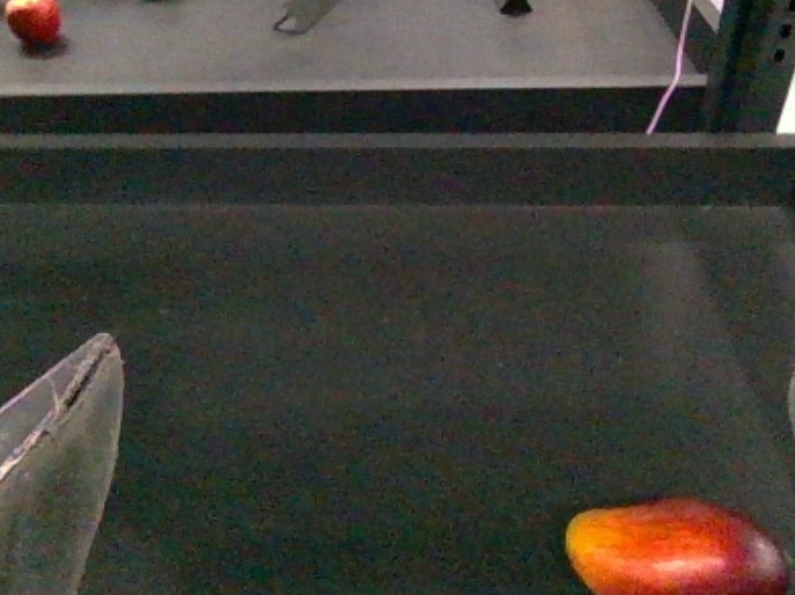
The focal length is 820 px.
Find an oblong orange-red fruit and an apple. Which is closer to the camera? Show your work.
Oblong orange-red fruit: at (685, 561), depth ~ 45.5 cm
Apple: at (31, 13), depth ~ 117.0 cm
Depths: 45.5 < 117.0
Closer to the camera: oblong orange-red fruit
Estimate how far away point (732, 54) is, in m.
0.826
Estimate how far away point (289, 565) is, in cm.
51.1
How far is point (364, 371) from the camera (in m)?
0.652
